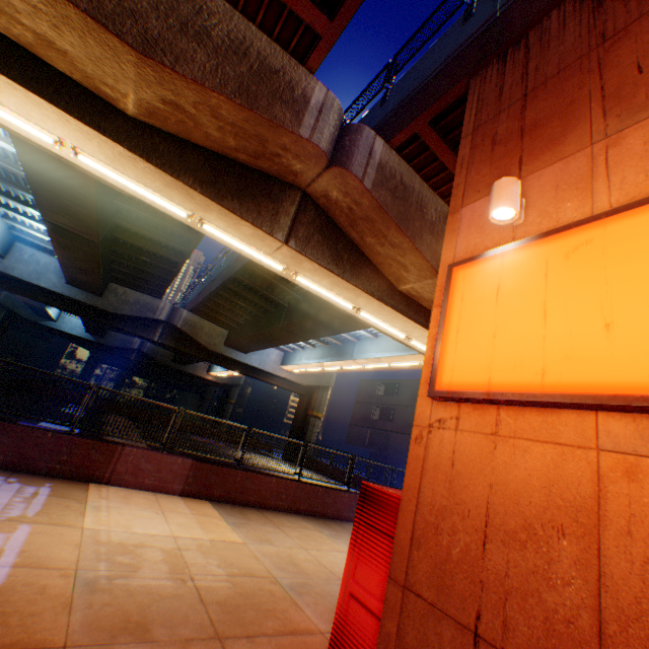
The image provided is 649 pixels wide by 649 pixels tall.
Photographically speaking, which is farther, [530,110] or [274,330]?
[274,330]

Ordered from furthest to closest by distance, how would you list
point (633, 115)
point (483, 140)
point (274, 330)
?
point (274, 330) > point (483, 140) > point (633, 115)

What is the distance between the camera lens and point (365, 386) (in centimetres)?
4312

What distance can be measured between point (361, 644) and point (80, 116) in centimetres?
843

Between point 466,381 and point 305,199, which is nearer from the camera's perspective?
point 466,381

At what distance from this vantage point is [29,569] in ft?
13.1

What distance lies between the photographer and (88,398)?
27.8 ft

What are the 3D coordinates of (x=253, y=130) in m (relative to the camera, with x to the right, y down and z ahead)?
(-1.34, -3.64, 6.09)

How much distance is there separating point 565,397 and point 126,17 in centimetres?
724

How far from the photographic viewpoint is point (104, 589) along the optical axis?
13.1 ft

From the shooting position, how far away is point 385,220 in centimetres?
742

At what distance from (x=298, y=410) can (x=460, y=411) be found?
30228 millimetres

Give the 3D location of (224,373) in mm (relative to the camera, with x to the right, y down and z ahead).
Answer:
(-14092, 6939, 45781)

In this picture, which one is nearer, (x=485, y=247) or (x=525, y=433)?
(x=525, y=433)

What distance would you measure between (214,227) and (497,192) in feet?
19.5

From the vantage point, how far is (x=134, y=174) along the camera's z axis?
253 inches

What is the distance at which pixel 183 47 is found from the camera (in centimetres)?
514

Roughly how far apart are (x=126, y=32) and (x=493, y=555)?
767 cm

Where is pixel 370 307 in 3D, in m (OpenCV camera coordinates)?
(1.32, -0.48, 9.27)

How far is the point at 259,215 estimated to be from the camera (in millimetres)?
7082

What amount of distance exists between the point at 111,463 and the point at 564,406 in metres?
9.68

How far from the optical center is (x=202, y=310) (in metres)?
26.2

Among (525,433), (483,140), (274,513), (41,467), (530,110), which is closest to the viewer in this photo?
(525,433)
